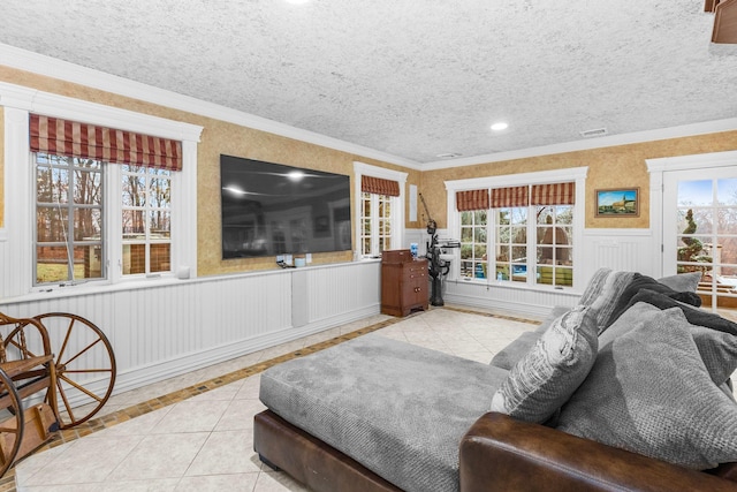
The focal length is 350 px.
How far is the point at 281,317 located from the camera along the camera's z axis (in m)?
3.98

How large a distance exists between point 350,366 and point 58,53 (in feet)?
9.88

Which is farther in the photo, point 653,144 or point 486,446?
point 653,144

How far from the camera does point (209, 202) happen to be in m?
3.50

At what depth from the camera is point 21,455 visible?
1.97m

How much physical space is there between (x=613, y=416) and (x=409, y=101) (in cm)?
305

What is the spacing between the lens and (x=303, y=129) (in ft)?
14.1

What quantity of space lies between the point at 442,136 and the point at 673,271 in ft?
10.8

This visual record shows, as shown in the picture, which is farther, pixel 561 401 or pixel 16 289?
pixel 16 289

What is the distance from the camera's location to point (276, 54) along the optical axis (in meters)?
2.51

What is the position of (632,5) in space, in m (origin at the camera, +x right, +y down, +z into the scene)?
(1.49, -1.36, 1.96)

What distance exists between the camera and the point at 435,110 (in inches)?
142

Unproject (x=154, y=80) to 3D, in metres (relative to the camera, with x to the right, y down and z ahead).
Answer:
(-1.78, -1.38, 2.89)

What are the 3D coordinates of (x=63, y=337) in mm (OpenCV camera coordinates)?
(-2199, 657, 2498)

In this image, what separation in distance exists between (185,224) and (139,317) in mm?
936

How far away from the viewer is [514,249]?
18.4 feet

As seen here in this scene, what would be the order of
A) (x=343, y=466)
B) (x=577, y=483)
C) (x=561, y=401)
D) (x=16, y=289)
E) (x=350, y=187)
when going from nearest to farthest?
(x=577, y=483), (x=561, y=401), (x=343, y=466), (x=16, y=289), (x=350, y=187)

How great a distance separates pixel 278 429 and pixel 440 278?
4.62 metres

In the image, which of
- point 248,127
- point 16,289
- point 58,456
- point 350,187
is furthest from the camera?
point 350,187

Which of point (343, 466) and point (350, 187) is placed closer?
point (343, 466)

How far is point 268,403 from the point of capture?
72.2 inches

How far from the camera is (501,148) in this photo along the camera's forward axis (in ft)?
17.0

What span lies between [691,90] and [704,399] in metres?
3.48
